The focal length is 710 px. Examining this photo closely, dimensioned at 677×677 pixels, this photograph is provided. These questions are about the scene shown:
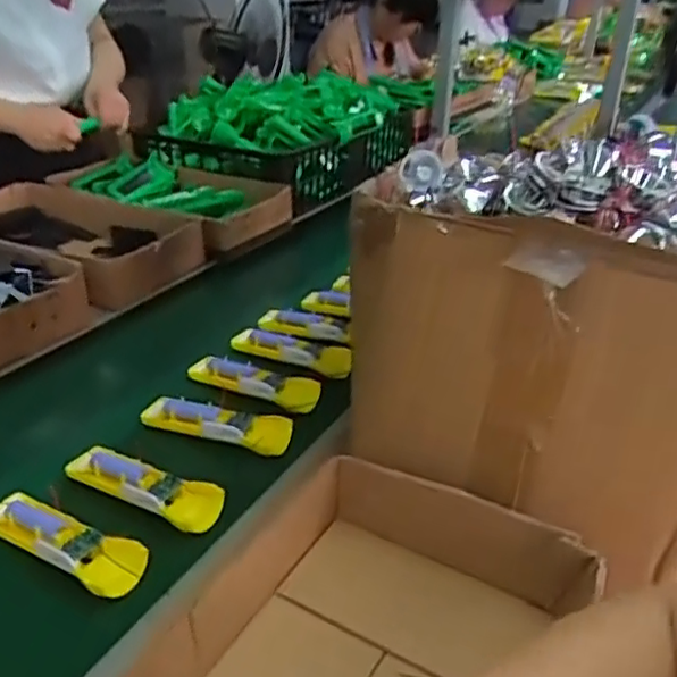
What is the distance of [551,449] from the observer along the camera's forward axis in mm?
530

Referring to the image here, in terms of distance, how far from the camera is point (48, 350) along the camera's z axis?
907mm

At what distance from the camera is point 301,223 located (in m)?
1.145

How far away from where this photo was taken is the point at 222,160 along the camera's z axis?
1216 millimetres

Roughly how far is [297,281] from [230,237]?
0.415ft

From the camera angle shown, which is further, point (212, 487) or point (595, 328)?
point (212, 487)

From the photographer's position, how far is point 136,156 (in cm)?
132.7

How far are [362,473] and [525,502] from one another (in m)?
0.133

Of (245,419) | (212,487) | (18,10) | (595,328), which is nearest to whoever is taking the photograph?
(595,328)

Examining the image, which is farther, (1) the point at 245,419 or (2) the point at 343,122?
(2) the point at 343,122

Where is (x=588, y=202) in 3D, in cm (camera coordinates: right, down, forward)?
(18.7, -10.2, 52.9)

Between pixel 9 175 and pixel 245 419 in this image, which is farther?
pixel 9 175

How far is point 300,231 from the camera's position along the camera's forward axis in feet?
3.712

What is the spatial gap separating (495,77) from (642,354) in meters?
1.207

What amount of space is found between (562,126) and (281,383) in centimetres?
107.0

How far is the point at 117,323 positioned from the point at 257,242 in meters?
0.254

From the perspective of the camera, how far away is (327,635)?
1.750 ft

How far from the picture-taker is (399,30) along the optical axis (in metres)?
1.674

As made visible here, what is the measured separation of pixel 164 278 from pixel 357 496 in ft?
1.791

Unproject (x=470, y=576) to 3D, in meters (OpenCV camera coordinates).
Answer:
(0.108, 0.193, 0.575)

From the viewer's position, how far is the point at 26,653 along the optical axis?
2.372ft

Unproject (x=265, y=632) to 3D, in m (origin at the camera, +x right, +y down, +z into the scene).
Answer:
(-0.055, 0.222, 0.535)

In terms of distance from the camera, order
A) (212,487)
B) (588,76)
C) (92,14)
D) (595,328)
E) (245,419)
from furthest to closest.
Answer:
(588,76) → (92,14) → (245,419) → (212,487) → (595,328)
